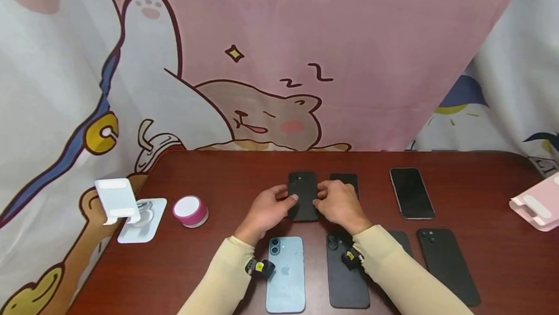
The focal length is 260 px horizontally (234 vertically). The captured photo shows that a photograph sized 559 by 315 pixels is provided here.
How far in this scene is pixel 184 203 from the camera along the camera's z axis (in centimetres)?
58.8

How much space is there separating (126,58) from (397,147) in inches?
26.65

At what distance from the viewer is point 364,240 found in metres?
0.432

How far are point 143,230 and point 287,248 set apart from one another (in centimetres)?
34.1

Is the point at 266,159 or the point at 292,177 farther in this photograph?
the point at 266,159

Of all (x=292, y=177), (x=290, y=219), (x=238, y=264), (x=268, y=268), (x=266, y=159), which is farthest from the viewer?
(x=266, y=159)

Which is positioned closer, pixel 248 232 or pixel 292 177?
pixel 248 232

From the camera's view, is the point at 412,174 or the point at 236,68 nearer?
the point at 236,68

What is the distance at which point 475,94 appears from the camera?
52.4 cm

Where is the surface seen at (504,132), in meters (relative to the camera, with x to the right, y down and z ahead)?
(0.526, -0.065, 0.573)

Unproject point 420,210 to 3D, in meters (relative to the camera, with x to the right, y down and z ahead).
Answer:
(0.315, 0.131, 0.567)

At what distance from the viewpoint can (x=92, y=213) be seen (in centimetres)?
54.5

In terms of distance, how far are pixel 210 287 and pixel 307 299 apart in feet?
0.580

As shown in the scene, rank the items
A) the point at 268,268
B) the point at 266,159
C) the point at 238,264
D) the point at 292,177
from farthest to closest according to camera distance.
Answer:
the point at 266,159, the point at 292,177, the point at 268,268, the point at 238,264

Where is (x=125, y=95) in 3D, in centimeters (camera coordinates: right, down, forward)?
(-34.0, -15.2, 58.1)

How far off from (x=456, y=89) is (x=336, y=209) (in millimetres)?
390

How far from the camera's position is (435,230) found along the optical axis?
529 mm

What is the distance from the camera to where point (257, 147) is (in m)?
0.742

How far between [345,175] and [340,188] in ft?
0.426

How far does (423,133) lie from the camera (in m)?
0.646

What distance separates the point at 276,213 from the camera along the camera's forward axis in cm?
48.8

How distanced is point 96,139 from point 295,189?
0.428 metres

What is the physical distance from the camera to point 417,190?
0.599 m
